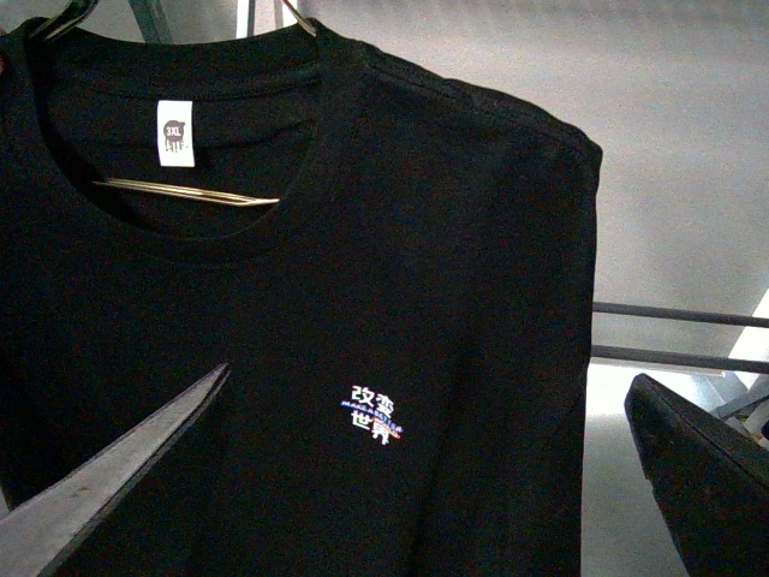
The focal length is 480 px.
Current distance from fingertips to the white size label at x=176, y=130?
The white size label at x=176, y=130 is 21.4 cm away.

Along the gripper's pointing direction, how far is the fingertip plane from the black T-shirt at x=361, y=277?
About 14.5 cm.

Right or left: which way to slide the gripper toward the black T-shirt at x=361, y=277?
For the black T-shirt at x=361, y=277, it's left.

